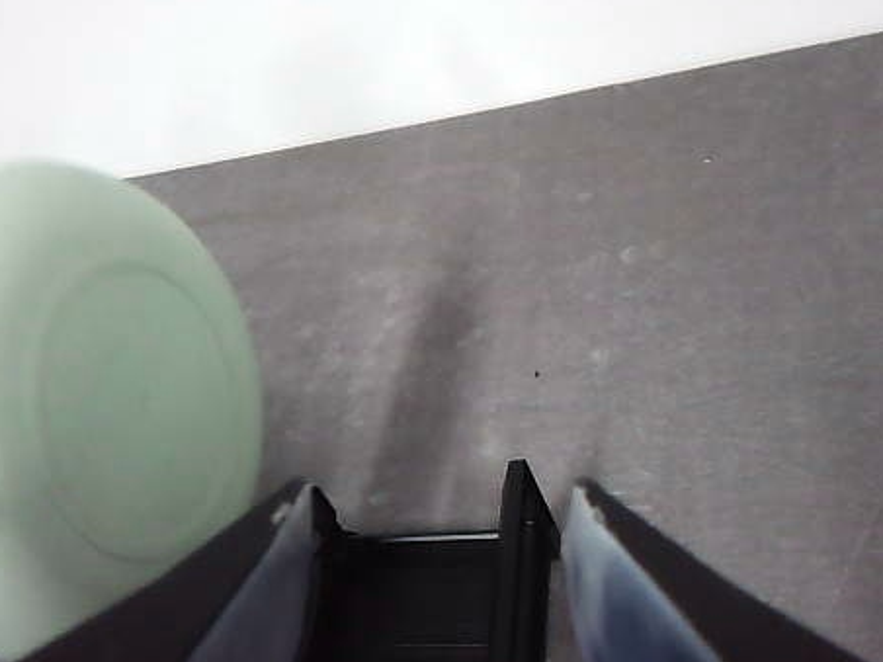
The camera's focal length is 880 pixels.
From the wrist camera, does the green plate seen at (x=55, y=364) show up left or right of the gripper?

The green plate? left.

Along the gripper's forward direction, how far do the fingertips have left to the green plate? A rough figure will do.

7in ahead.

